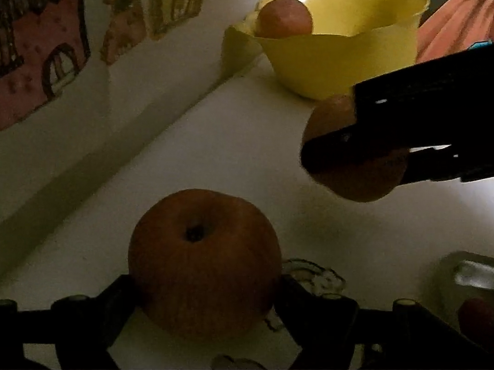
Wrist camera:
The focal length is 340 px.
Operator: The reddish-brown apple @ x=204, y=264 is fixed in place. Closer to the camera or farther from it: which way does the yellow scalloped bowl @ x=344, y=65 have to go to reach it?
Robot: closer
Operator: To reach the reddish-brown apple @ x=204, y=264, does the yellow scalloped bowl @ x=344, y=65 need to go left or right, judging by the image?
Robot: left
Operator: To bring the reddish-brown apple @ x=204, y=264 over to the yellow scalloped bowl @ x=344, y=65, does the robot need to move it down or up in the image?
Robot: up
